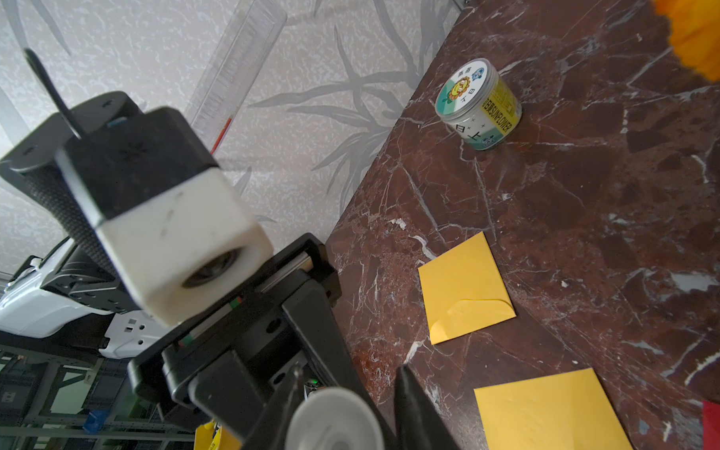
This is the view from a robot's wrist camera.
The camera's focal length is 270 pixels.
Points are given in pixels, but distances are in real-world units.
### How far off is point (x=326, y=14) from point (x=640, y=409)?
It's about 28.4 in.

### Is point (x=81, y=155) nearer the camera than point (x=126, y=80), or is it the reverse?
I'd say point (x=81, y=155).

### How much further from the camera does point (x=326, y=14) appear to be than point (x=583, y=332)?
I'd say 12.9 in.

